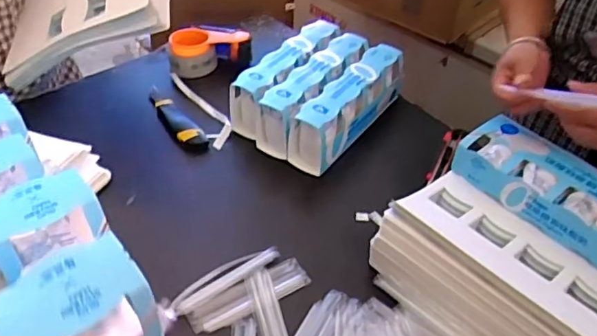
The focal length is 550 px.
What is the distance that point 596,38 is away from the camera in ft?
2.335

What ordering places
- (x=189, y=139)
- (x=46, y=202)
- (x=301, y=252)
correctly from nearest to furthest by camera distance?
(x=46, y=202) < (x=301, y=252) < (x=189, y=139)

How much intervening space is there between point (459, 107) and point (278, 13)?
466 millimetres

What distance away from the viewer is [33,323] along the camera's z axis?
312 mm

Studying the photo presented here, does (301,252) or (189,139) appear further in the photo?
(189,139)

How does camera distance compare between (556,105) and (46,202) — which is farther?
(556,105)

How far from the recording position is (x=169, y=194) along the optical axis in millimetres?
844

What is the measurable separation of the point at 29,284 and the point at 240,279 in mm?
393

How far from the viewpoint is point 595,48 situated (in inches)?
28.54

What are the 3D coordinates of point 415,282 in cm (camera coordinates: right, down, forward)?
(14.3, 13.9, 67.0)

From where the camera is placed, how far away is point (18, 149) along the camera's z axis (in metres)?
0.450

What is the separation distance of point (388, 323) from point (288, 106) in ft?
1.151

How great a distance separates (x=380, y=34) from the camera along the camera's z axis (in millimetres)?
1350

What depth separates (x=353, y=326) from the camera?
0.651 meters

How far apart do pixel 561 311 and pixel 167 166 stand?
588mm

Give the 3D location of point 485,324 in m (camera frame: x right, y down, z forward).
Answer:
(0.209, 0.175, 0.616)

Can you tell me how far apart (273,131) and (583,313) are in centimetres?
48.5

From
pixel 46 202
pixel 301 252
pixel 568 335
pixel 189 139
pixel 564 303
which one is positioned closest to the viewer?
pixel 46 202

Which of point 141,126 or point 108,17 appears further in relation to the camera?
point 141,126

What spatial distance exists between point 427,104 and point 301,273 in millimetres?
739

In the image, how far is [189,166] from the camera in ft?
2.882

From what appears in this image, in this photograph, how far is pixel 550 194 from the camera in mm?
679

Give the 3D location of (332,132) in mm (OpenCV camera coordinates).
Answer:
(51, -53, 832)
